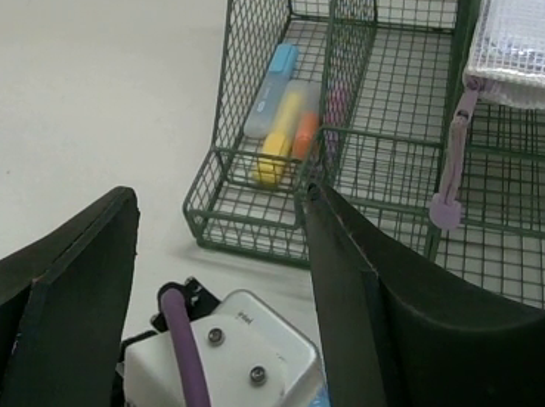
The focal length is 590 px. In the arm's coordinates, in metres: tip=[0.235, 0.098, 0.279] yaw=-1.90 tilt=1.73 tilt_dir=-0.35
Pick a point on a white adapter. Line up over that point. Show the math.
White adapter: at (260, 363)
Where the gripper would land: (258, 330)
Offset right in the picture: about 0.001 m
Offset up in the picture: about -0.011 m
Picture right, in the arm's axes = (cos(yaw), sin(yaw)) = (cos(-1.90), sin(-1.90)) = (-0.323, -0.946)
Picture up, in the arm's axes = (-sin(yaw), cos(yaw)) = (0.946, -0.323)
Move = offset right * picture right + offset up * picture up = 0.001 * (-0.323, -0.946) + (-0.011) * (0.946, -0.323) = (-0.011, 0.003) m
Target = tip + move = (0.235, 0.098) + (-0.011, 0.003) = (0.224, 0.101) m
Distance to move = sqrt((-0.011)^2 + 0.003^2) = 0.011 m
Lined up before the move (within 0.02 m)? 0.011 < 0.02, so yes
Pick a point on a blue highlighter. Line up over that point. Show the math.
Blue highlighter: at (257, 127)
Where the gripper would land: (258, 330)
Offset right in the picture: about -0.016 m
Offset up in the picture: about 0.285 m
Picture right, in the arm's axes = (cos(yaw), sin(yaw)) = (cos(-1.90), sin(-1.90)) = (-0.323, -0.946)
Picture up, in the arm's axes = (-sin(yaw), cos(yaw)) = (0.946, -0.323)
Move = offset right * picture right + offset up * picture up = -0.016 * (-0.323, -0.946) + 0.285 * (0.946, -0.323) = (0.275, -0.077) m
Target = tip + move = (0.235, 0.098) + (0.275, -0.077) = (0.510, 0.021) m
Distance to move = sqrt(0.275^2 + (-0.077)^2) = 0.286 m
Lined up before the move (within 0.02 m)? 0.286 >= 0.02, so no
